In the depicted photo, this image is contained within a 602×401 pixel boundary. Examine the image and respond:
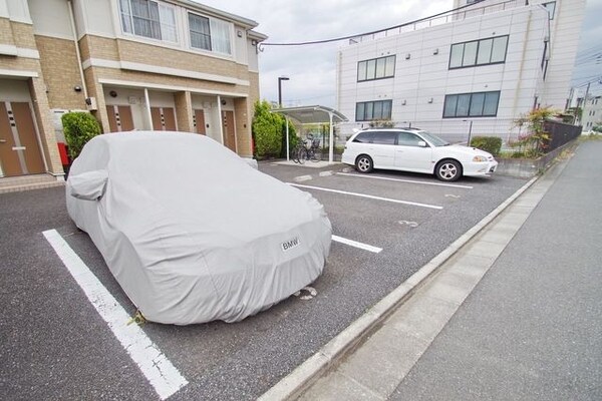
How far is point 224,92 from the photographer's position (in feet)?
36.6

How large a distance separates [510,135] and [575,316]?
45.5ft

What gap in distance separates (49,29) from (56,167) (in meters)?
3.94

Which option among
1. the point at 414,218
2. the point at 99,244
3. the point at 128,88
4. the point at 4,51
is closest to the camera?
the point at 99,244

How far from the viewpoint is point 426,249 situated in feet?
12.0

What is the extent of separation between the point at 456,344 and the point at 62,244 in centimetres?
476

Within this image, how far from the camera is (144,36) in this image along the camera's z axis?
8797 millimetres

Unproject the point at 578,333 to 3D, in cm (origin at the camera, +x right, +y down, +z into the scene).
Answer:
(224, 107, 221)

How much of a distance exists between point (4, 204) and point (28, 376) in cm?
603

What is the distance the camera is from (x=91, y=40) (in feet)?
25.6

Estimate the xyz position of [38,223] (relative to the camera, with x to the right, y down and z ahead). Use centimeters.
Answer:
(-437, 38, 456)

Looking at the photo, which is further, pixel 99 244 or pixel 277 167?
pixel 277 167

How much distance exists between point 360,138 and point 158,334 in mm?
8552

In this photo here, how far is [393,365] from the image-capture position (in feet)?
6.30

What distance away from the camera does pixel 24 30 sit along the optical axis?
6707 millimetres

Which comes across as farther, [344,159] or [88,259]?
[344,159]

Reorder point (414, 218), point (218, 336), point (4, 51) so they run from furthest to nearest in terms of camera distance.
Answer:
point (4, 51)
point (414, 218)
point (218, 336)

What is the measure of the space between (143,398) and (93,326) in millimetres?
966

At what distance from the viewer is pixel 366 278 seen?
295 centimetres

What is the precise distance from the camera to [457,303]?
2.61m

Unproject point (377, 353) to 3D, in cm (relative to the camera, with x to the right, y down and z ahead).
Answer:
(57, 114, 203)

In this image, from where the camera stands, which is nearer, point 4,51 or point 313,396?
point 313,396

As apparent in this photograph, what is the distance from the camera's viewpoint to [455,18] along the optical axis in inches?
806
